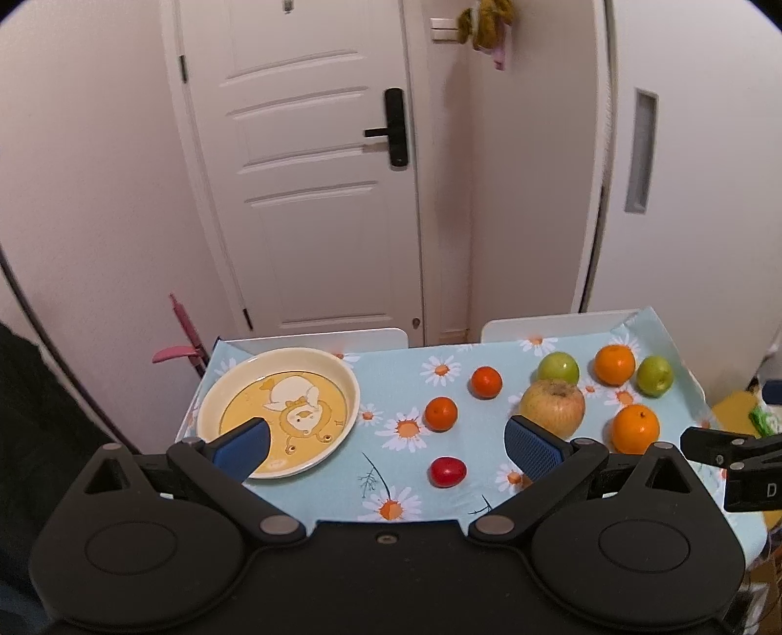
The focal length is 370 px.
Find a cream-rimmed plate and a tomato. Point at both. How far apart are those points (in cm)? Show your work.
Cream-rimmed plate: at (305, 391), depth ≈ 46.2 cm
Tomato: at (441, 413), depth ≈ 39.1 cm
Offset across the image ≈ 16.5 cm
Depth offset = 46.2 - 39.1 = 7.1 cm
Distance = √(offset across the image² + depth offset²) = √(16.5² + 7.1²) = 18.0 cm
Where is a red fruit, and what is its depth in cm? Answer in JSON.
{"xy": [446, 470], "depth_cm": 33.8}
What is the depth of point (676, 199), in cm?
43.6
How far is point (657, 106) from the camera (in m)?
0.345
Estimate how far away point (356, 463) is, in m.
0.379
